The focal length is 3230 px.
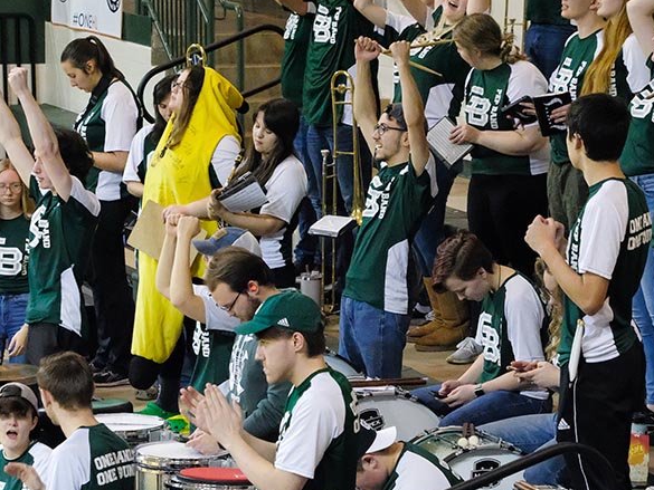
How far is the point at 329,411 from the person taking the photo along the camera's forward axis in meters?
10.9

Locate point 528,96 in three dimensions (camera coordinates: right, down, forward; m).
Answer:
(0.91, -0.67, 14.65)

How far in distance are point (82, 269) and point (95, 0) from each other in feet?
35.8

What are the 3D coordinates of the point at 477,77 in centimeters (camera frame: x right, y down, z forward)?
(80, -89, 1710)

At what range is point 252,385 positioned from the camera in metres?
14.0

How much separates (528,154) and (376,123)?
105 cm

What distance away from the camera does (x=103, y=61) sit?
19.8m

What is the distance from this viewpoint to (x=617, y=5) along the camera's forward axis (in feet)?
49.5

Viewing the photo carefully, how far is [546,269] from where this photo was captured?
14.4m

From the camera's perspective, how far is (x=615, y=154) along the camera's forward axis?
11.5 meters

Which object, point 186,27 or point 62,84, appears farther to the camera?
point 62,84

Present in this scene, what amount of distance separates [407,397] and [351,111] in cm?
569

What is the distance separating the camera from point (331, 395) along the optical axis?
1093 cm

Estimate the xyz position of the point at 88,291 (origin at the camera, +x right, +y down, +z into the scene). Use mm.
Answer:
(-1700, 335, 23098)

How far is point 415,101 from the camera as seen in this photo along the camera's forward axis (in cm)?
1581

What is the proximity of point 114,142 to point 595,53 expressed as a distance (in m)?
5.12

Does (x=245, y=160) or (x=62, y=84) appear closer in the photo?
(x=245, y=160)

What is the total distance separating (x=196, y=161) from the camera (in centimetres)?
1735

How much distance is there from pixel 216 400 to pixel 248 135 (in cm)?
1541

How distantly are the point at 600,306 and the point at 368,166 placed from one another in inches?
352

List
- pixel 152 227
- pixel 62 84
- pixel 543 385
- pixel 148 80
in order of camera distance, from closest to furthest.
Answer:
pixel 543 385 → pixel 152 227 → pixel 148 80 → pixel 62 84

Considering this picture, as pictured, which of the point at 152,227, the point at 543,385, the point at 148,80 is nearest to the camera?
the point at 543,385
